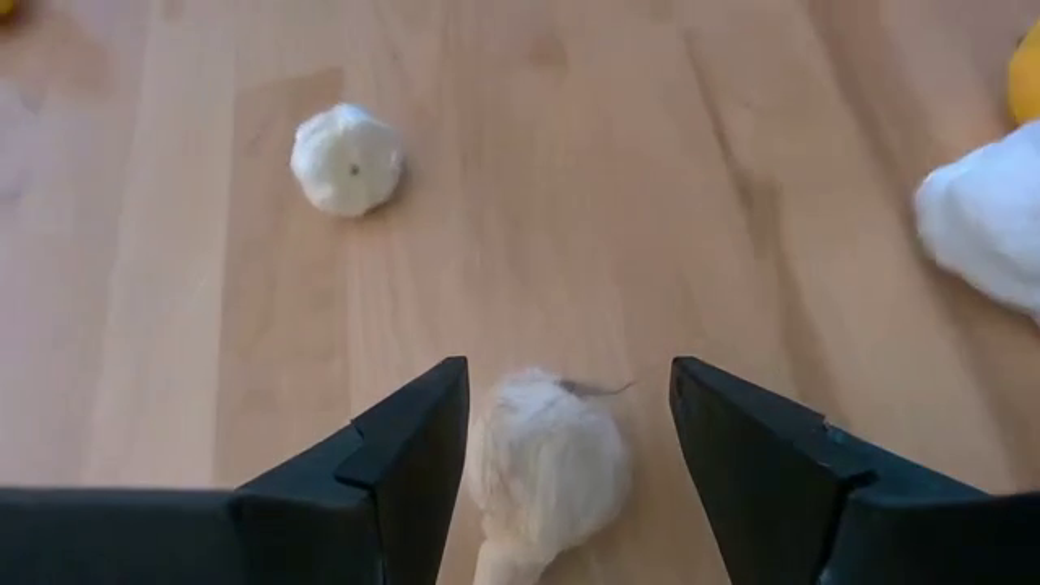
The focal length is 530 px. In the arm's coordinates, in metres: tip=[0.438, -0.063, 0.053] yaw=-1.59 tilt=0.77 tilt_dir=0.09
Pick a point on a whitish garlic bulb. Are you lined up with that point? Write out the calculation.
Whitish garlic bulb: pixel (545, 463)
Where the gripper would land if lowered straight down: (574, 406)
Gap right in the image ≈ -0.007 m
Gap up in the image ≈ -0.013 m
Image right, in the arm's axes = (cos(yaw), sin(yaw)) = (cos(-1.59), sin(-1.59)) = (-0.019, -1.000)
Image up, in the arm's axes = (-sin(yaw), cos(yaw)) = (1.000, -0.019)
Move = gap right * image right + gap up * image up = -0.007 * (-0.019, -1.000) + (-0.013) * (1.000, -0.019) = (-0.013, 0.007) m
New position = tip + move = (0.438, -0.063) + (-0.013, 0.007) = (0.425, -0.056) m
Length of the move = sqrt((-0.013)^2 + 0.007^2) = 0.015 m
Lined up (within 0.02 m)? 0.015 < 0.02, so yes
